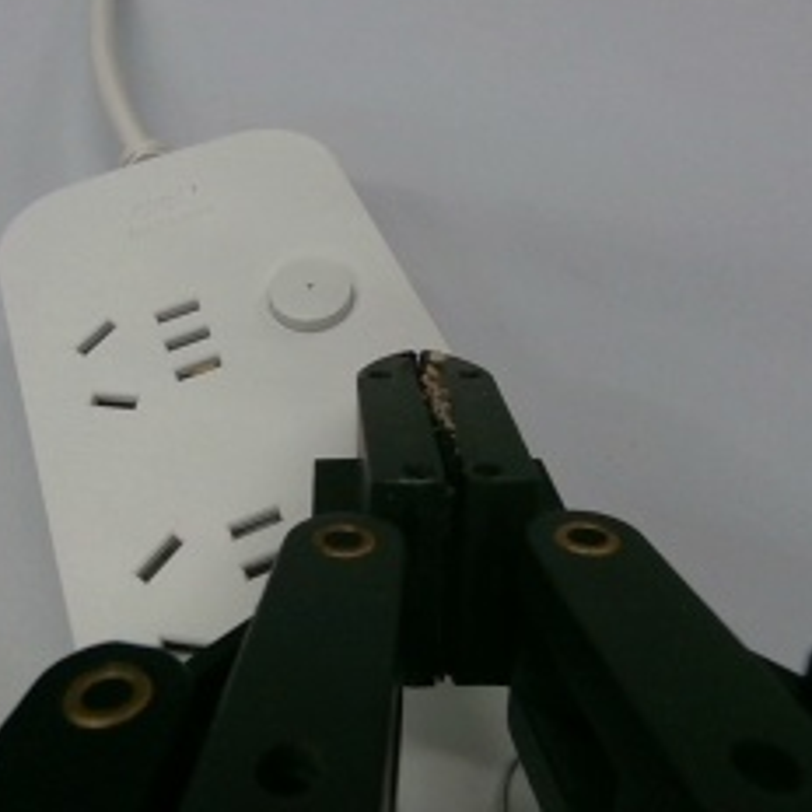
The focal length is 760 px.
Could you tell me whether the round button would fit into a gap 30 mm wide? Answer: Yep
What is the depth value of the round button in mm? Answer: 131
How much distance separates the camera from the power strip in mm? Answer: 133
